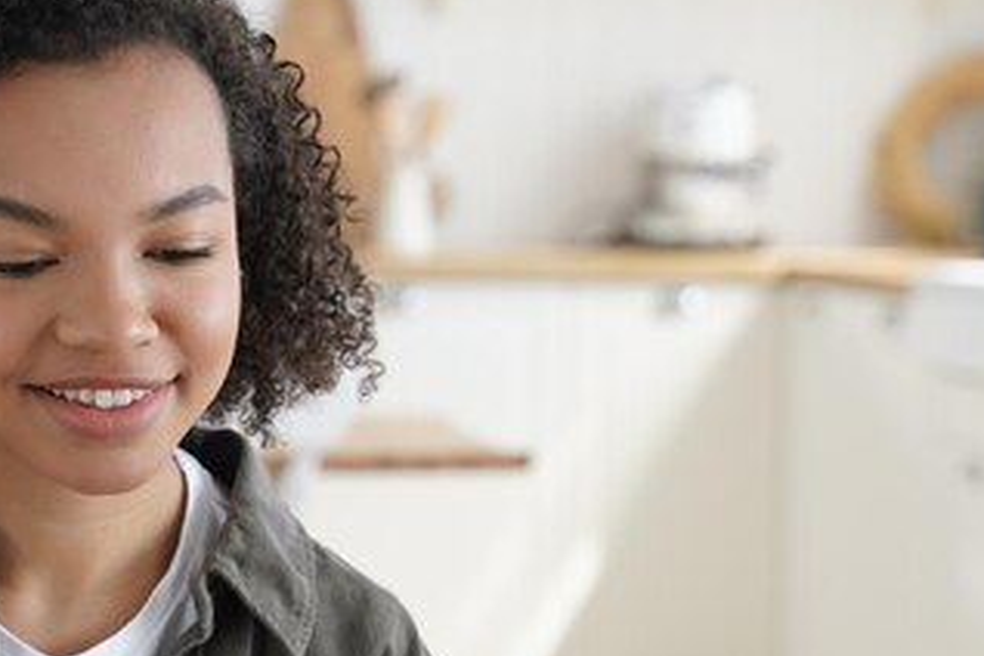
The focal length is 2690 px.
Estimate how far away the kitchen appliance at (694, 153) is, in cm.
521.9
